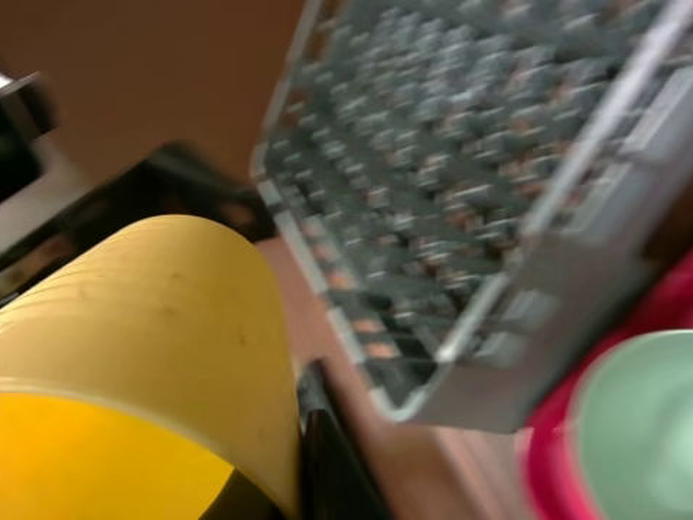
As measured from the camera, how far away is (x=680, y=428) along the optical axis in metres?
0.273

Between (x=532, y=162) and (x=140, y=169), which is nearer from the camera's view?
(x=140, y=169)

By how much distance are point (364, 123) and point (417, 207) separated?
150 mm

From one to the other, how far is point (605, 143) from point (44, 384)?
0.256m

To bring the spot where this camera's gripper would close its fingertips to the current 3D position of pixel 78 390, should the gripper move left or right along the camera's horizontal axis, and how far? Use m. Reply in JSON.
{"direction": "left", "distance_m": 0.026}

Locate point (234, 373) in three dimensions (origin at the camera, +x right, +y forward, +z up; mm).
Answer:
(-20, 81, -20)

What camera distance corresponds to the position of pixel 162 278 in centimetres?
9.5

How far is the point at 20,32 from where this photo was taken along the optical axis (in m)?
0.577

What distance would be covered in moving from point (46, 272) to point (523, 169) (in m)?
0.343

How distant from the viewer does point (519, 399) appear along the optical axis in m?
0.342

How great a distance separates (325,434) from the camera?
0.258ft

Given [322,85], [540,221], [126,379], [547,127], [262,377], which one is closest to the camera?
[126,379]

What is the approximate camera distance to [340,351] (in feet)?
1.925

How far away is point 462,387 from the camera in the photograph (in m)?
0.318

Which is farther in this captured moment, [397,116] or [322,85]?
[322,85]

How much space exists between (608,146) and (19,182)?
0.273 metres

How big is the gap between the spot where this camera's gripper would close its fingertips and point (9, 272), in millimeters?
166

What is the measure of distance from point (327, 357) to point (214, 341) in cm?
53.9

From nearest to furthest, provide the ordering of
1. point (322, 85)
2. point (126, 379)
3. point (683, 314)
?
point (126, 379), point (683, 314), point (322, 85)

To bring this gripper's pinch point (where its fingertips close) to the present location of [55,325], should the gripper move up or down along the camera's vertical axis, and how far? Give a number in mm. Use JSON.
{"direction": "up", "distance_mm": 24}

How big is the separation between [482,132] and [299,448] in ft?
1.310

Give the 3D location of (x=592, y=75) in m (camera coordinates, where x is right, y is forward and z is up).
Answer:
(0.170, 0.342, 0.128)

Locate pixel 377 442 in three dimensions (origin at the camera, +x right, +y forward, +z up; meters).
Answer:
(0.032, 0.497, -0.191)

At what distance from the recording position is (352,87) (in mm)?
585

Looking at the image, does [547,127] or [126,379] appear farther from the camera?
[547,127]

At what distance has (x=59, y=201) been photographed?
205 mm

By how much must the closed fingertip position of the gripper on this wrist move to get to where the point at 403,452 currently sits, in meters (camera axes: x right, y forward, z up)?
(0.065, 0.368, -0.153)
